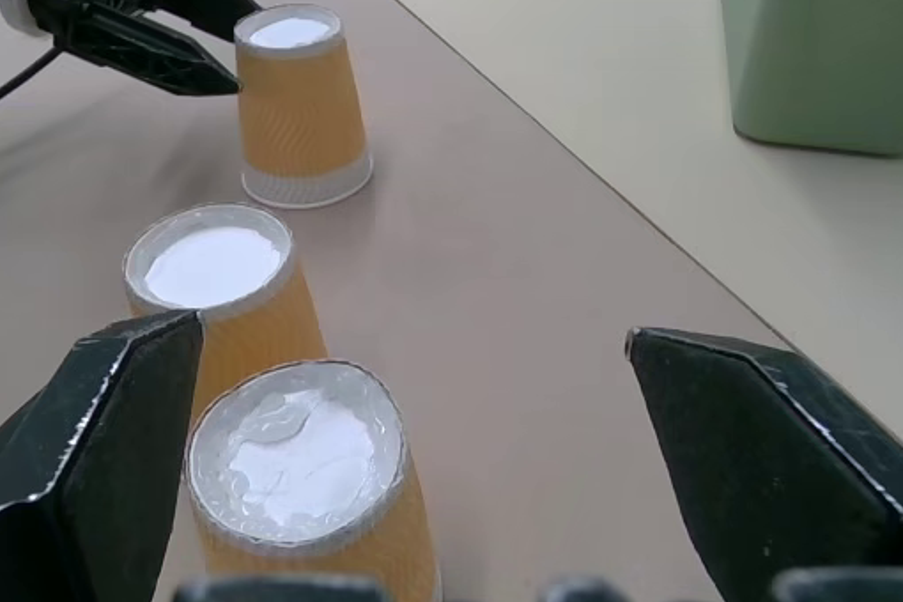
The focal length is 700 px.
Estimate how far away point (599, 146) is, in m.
0.398
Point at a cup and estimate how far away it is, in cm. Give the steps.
Location: (307, 151)
Edges: (298, 7), (309, 206)
Size in pixels = √((309 - 298)² + (206 - 7)²) = 199 px
Actual size ≈ 9.6 cm
Distance = focal length · actual size / size in pixels = 700 · 9.6 / 199 = 33.8 cm
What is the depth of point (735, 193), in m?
0.358
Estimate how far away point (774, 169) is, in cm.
37.3
